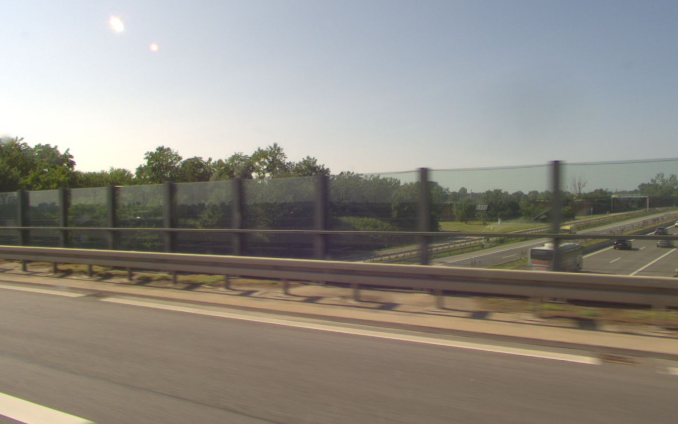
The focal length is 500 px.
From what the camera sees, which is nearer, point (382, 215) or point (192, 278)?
point (382, 215)

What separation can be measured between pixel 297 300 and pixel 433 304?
7.15 feet

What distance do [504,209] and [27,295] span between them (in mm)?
8720

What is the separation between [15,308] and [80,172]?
69697 mm

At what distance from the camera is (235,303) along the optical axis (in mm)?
7964

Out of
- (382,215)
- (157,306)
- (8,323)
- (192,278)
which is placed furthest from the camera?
(192,278)

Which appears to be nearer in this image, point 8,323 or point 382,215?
point 8,323

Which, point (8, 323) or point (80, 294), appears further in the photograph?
point (80, 294)

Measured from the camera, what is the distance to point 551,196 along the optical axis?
7.53 meters

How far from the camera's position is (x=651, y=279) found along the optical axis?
5787 millimetres

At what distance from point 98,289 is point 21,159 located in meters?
71.2

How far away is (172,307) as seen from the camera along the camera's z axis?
8.03 metres

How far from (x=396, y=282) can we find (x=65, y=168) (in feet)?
237

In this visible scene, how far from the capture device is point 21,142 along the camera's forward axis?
70587 mm

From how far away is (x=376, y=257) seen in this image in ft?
29.3

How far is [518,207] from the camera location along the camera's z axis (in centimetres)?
783

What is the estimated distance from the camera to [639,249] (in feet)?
23.2

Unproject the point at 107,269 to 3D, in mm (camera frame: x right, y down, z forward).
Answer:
(-5677, 1355, 11898)

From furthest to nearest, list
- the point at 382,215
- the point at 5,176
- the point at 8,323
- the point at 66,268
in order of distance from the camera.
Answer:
the point at 5,176 → the point at 66,268 → the point at 382,215 → the point at 8,323

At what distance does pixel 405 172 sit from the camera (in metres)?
8.62

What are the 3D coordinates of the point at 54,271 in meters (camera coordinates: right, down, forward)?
(-6.79, 1.38, 11.50)

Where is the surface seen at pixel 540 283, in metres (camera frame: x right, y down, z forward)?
(2.51, 0.85, 6.36)

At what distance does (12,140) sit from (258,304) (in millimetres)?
76300
